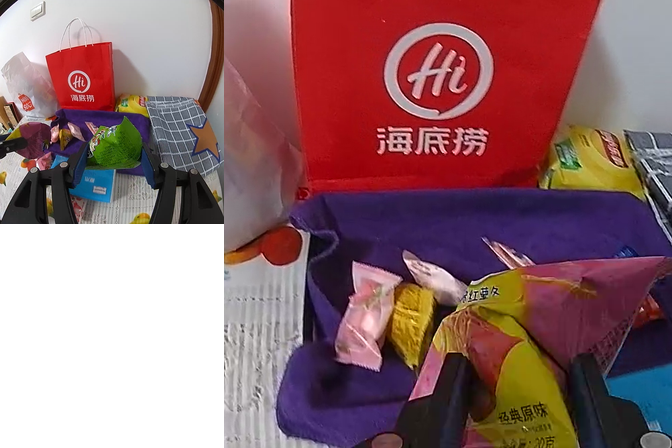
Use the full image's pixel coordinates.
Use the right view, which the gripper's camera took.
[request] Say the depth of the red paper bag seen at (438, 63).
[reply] About 30.2 cm.
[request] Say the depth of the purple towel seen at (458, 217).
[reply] About 39.6 cm.
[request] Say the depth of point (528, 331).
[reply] About 11.0 cm.
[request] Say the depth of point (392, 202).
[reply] About 38.1 cm.
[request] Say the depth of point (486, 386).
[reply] About 10.2 cm.
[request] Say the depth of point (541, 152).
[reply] About 37.7 cm.
